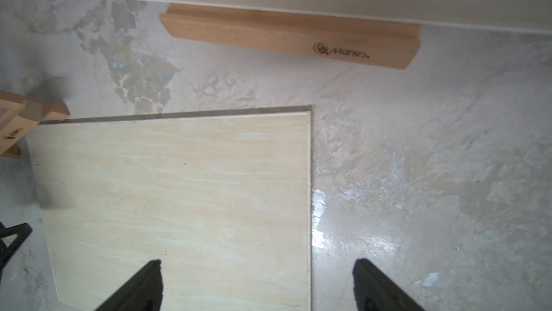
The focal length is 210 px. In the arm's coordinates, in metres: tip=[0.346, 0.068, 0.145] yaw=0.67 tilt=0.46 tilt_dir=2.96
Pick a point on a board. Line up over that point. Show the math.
Board: at (190, 193)
Spot straight below the gripper: (298, 192)
Gap right in the picture: about -0.131 m
Gap up in the picture: about -0.012 m
Picture right, in the arm's axes = (cos(yaw), sin(yaw)) = (cos(0.67), sin(0.67)) = (0.784, 0.621)
Picture up, in the arm's axes = (-sin(yaw), cos(yaw)) = (-0.621, 0.784)
Move = gap right * picture right + gap up * picture up = -0.131 * (0.784, 0.621) + (-0.012) * (-0.621, 0.784) = (-0.095, -0.091) m
New position = tip + move = (0.346, 0.068) + (-0.095, -0.091) = (0.251, -0.023) m
Length of the move = sqrt((-0.095)^2 + (-0.091)^2) = 0.132 m
Already lined up (within 0.02 m)? 0.132 >= 0.02, so no
